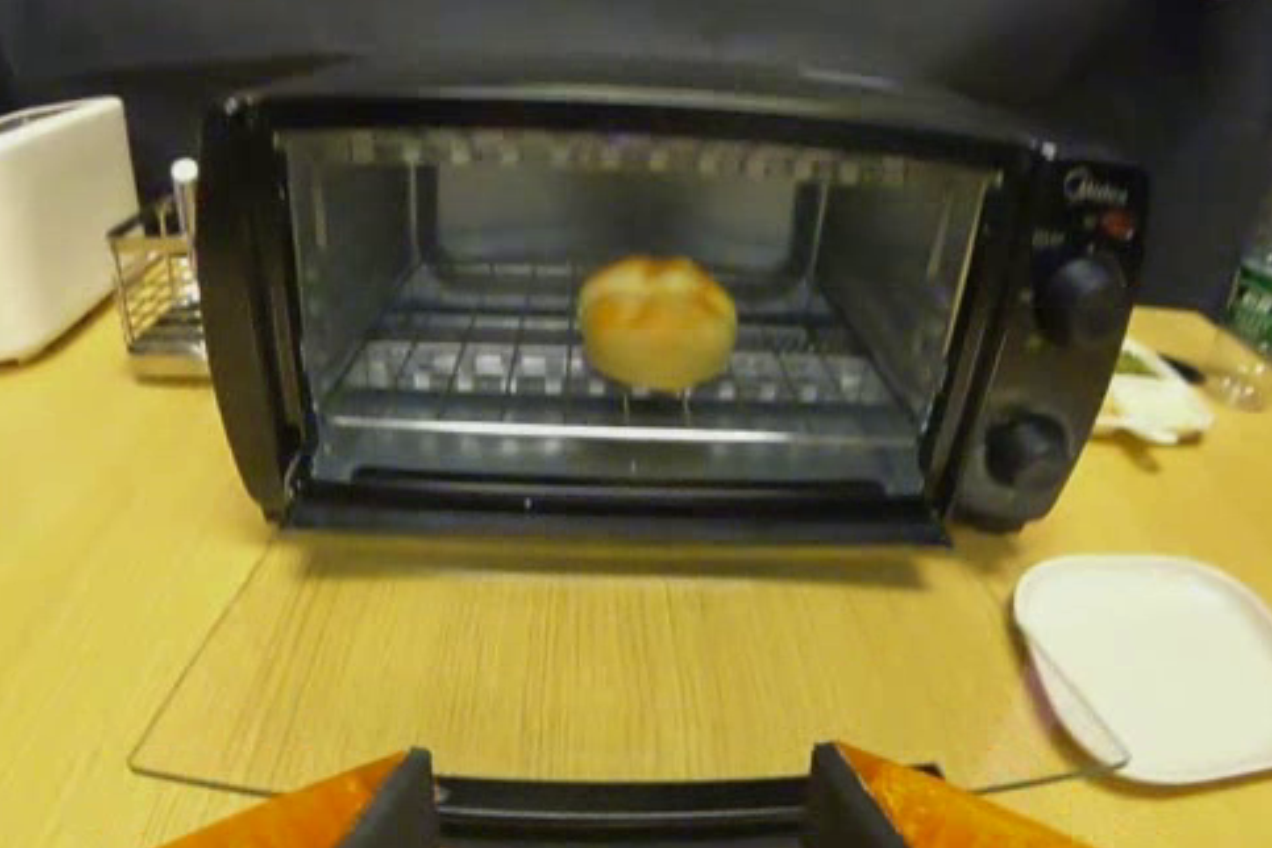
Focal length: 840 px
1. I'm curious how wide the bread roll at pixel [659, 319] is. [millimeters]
64 mm
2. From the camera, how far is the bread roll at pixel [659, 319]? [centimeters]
33.1 cm
